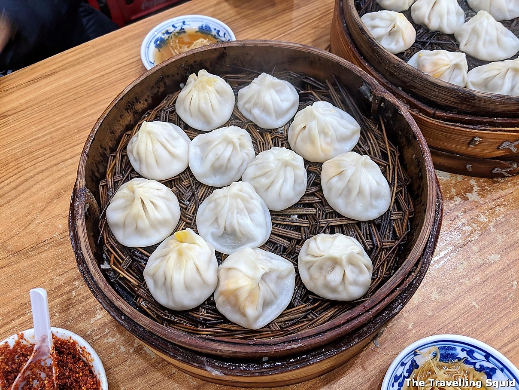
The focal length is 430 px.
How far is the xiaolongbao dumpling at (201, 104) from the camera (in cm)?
35.4
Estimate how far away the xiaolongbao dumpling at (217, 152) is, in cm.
33.1
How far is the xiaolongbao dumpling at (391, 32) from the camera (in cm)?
41.1
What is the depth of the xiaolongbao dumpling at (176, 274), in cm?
27.8
